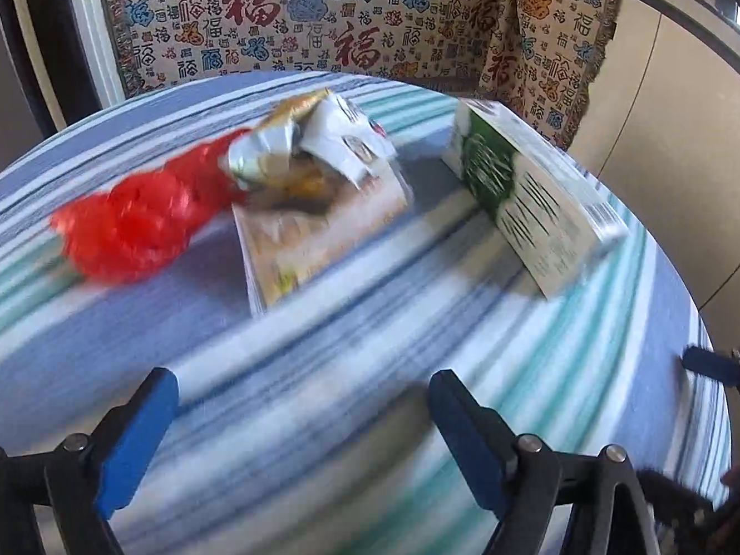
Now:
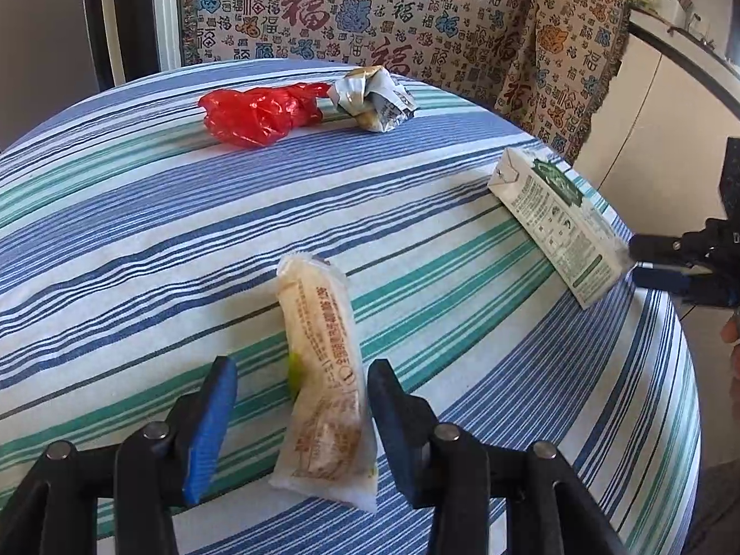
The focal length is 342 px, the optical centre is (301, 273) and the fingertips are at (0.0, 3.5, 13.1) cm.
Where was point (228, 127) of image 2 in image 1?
[92, 262]
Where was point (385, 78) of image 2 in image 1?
[329, 114]
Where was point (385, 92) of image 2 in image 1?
[327, 145]
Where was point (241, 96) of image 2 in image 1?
[103, 205]
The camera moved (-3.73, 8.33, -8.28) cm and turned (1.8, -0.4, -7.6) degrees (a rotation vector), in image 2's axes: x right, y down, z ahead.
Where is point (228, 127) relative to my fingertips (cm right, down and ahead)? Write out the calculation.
Match in image 1: (92, 262)
Lens distortion: too large to triangulate
Depth by eye ≈ 20.6 cm
Right of the camera ≈ -4.8 cm
Down from the camera ≈ -9.5 cm
From the fingertips = (right, down, depth) - fingertips = (-4.8, -9.5, 20.6) - (0.0, 3.5, 13.1) = (-4.8, -13.0, 7.5) cm
Would the fingertips close on that exact spot? no
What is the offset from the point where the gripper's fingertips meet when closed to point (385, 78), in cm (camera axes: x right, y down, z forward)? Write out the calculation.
Match in image 1: (329, 114)
Lens distortion: too large to triangulate
Depth by eye ≈ 21.9 cm
Right of the camera ≈ 6.2 cm
Down from the camera ≈ -14.4 cm
From the fingertips = (right, down, depth) - fingertips = (6.2, -14.4, 21.9) - (0.0, 3.5, 13.1) = (6.2, -17.9, 8.8) cm
Would the fingertips close on that exact spot? no
